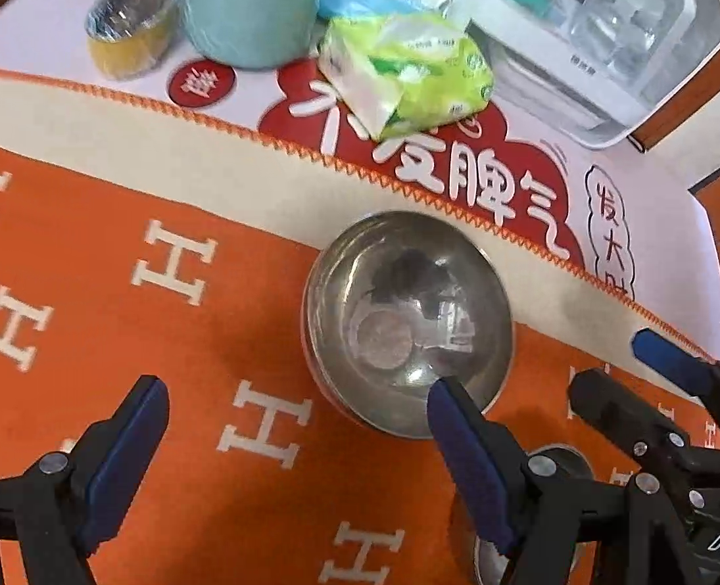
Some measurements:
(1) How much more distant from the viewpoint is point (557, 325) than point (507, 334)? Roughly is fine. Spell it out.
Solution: Ten centimetres.
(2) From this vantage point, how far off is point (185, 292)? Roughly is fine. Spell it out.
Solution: Twenty-three centimetres.
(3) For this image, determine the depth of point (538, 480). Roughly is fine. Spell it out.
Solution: Eight centimetres.
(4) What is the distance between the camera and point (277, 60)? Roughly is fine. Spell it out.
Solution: Thirty centimetres.
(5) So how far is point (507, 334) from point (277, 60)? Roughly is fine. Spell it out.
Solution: Twenty-eight centimetres.
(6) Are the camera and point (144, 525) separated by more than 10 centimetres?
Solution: Yes.
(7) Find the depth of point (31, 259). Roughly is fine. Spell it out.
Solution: Twenty centimetres.
